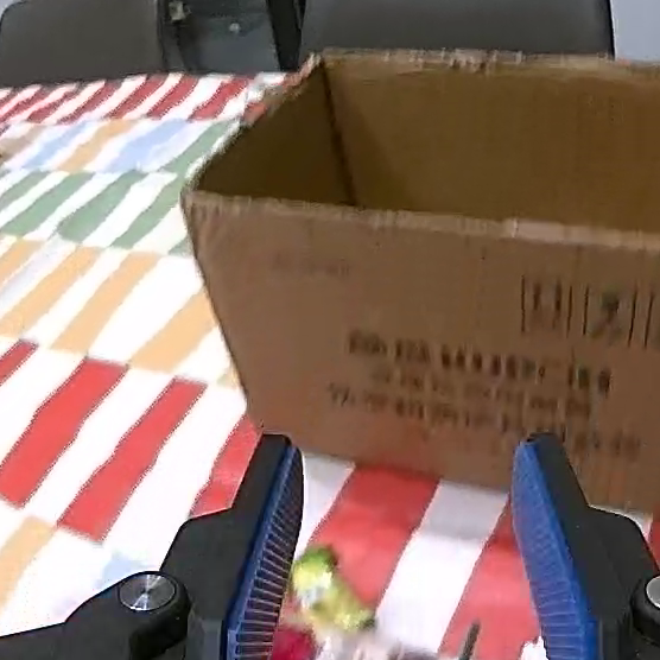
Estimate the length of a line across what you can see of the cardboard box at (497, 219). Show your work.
Physical size ~ 20.2 cm
Edges: (471, 482), (514, 57)
Apparent size = sqrt((514 - 471)**2 + (482 - 57)**2) = 427 px
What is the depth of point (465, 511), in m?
0.319
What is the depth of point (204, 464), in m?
0.359
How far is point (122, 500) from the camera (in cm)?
34.3
